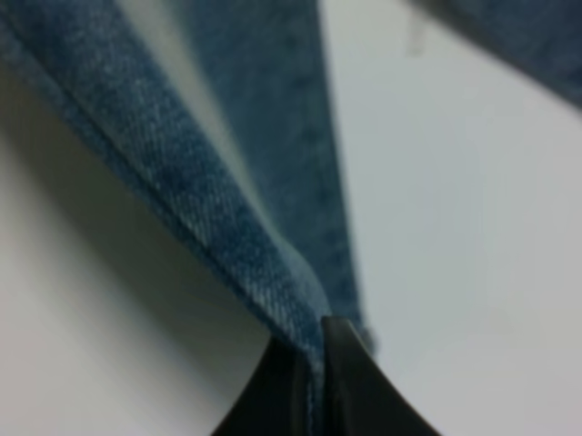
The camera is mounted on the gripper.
How far is the spot at pixel (x=238, y=368) from me, looking through this camera (cm)?
26.1 centimeters
Give the depth of the spot at pixel (x=335, y=74) relative to the camera. [cm]
26.5 centimeters
How far is the spot at pixel (x=227, y=331) from the spot at pixel (x=354, y=38) (cm)?
15.2 centimeters
Quick one: depth of the spot at pixel (x=354, y=38) (cm)?
26.7 centimeters
how far is it the spot at pixel (x=410, y=327) to the spot at pixel (x=335, y=74)
[cm]
13.6 centimeters
The spot at pixel (x=313, y=259) — depth (cm)?
26.6 centimeters
Would you say the spot at pixel (x=410, y=327) or the spot at pixel (x=27, y=347) is farther from the camera?
the spot at pixel (x=410, y=327)
